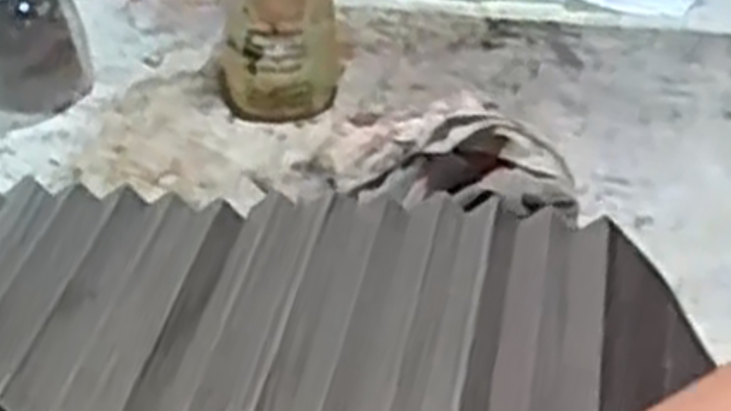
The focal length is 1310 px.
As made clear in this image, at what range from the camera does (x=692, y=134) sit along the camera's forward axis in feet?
2.712

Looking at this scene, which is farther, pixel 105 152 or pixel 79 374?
pixel 105 152

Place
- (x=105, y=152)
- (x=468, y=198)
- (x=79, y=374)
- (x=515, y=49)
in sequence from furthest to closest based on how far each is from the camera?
1. (x=515, y=49)
2. (x=105, y=152)
3. (x=468, y=198)
4. (x=79, y=374)

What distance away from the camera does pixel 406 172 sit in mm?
707

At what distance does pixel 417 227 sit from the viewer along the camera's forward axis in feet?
1.613

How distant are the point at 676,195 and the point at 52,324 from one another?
1.418 ft

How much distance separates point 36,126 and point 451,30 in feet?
0.992

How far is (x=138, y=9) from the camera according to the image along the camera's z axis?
1.016 meters

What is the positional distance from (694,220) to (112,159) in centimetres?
35.5

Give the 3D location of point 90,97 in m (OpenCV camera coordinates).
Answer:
(-0.192, -0.075, 0.899)

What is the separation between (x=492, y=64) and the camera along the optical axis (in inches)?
36.19

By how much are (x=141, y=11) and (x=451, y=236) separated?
23.29 inches

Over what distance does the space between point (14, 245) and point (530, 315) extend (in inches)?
7.63

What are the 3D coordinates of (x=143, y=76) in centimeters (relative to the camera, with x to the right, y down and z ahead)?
(-15.9, -9.2, 92.7)

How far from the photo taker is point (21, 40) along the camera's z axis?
0.834 meters

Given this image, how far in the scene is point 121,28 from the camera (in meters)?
0.986

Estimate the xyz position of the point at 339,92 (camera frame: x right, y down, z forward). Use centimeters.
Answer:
(-1.8, -7.8, 89.4)

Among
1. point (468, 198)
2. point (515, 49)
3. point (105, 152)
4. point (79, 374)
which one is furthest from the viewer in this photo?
point (515, 49)

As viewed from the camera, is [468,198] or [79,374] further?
[468,198]

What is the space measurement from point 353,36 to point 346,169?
26.4 cm

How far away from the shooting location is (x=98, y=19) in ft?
3.252

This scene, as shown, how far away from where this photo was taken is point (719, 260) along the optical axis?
0.730m
